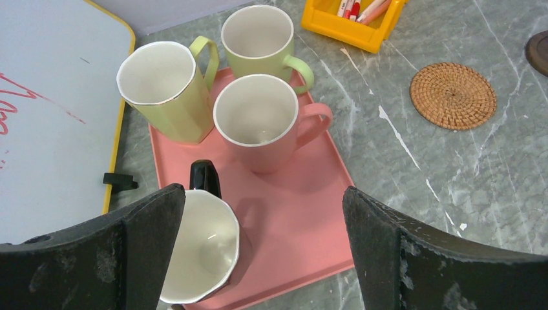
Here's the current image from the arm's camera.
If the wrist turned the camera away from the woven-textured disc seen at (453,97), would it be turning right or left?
left
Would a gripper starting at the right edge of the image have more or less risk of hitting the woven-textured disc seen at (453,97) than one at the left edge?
more
